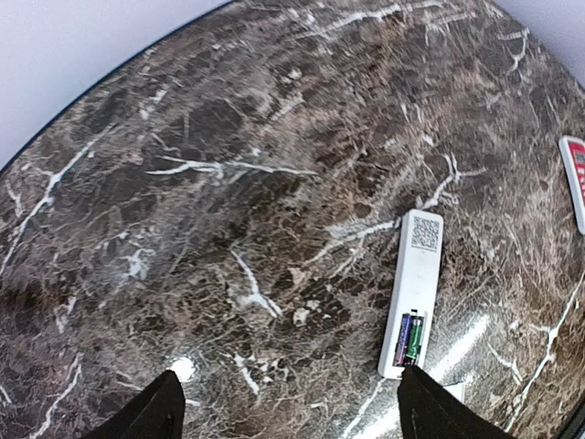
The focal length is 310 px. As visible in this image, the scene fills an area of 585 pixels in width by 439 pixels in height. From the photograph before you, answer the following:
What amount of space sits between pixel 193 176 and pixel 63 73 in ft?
0.820

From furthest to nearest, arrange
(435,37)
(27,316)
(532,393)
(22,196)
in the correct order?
(435,37), (22,196), (27,316), (532,393)

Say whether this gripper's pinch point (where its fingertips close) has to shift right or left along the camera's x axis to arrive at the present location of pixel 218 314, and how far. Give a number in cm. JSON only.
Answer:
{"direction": "left", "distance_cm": 6.0}

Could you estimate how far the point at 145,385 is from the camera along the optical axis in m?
0.246

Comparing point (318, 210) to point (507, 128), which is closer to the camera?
point (318, 210)

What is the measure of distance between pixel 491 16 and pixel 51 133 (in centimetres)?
70.0

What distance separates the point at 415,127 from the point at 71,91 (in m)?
0.444

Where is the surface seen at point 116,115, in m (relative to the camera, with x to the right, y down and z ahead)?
(-0.199, -0.124, 0.321)

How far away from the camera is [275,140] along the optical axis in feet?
1.008

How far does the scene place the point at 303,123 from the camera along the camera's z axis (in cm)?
31.2

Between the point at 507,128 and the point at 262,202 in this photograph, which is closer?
the point at 262,202

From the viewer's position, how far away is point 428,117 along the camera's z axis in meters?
0.315

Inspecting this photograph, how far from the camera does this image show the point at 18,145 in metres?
0.325

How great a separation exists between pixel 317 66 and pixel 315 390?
0.337 m

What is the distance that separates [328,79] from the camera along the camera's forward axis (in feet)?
1.076

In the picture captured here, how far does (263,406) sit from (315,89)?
32.2cm

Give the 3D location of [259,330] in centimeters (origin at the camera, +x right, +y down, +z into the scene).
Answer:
(-2.2, 9.5, 26.0)

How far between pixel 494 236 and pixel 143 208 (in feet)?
1.184

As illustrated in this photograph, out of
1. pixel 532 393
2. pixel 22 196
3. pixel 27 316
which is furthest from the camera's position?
pixel 22 196

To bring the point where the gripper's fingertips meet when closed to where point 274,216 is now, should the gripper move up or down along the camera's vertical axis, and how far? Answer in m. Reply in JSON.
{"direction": "up", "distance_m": 0.058}

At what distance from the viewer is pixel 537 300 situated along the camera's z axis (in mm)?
258

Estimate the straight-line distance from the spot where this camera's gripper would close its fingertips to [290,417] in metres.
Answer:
0.188

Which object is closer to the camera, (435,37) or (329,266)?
(329,266)

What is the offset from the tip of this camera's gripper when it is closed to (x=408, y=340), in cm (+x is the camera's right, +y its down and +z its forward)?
(10.1, 4.7, 14.5)

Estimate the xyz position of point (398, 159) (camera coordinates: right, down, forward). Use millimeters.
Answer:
(116, -62, 301)

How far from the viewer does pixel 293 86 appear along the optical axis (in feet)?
1.067

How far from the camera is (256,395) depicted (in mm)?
244
